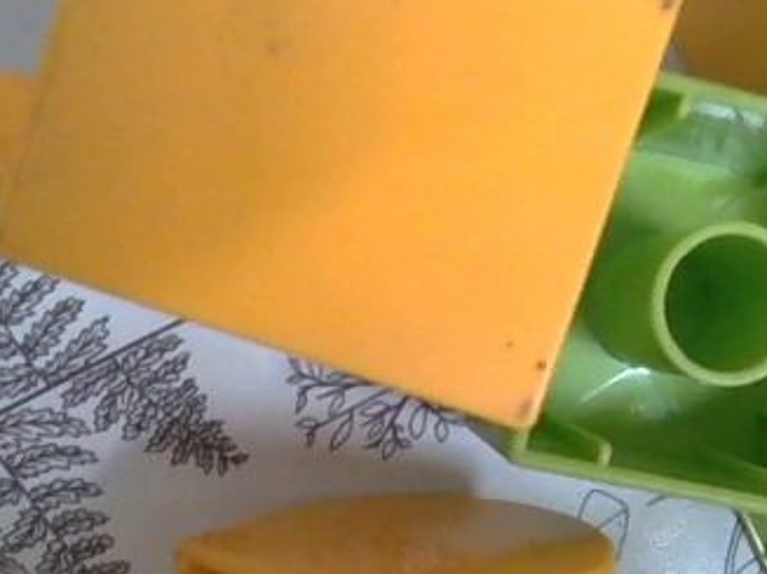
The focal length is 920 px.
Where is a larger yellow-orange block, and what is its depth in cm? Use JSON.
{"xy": [322, 108], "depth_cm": 5.9}
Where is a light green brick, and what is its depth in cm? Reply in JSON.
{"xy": [754, 329], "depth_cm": 7.6}
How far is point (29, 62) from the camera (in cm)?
8.7
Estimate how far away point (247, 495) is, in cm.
9.3
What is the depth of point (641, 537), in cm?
9.7
